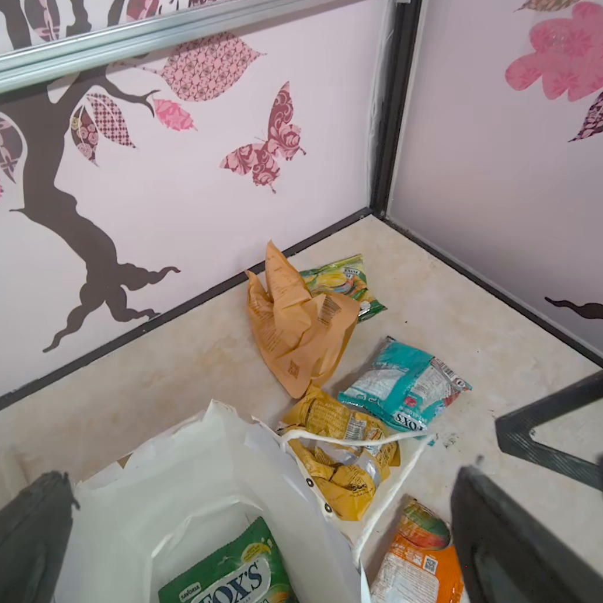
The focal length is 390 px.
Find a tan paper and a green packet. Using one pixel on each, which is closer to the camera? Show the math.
Tan paper: at (302, 327), depth ≈ 59.5 cm
Green packet: at (232, 597), depth ≈ 40.6 cm
Comparison: 40.6 < 59.5
Closer: green packet
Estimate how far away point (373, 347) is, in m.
0.627
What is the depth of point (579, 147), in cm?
55.1
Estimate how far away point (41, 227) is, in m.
0.557
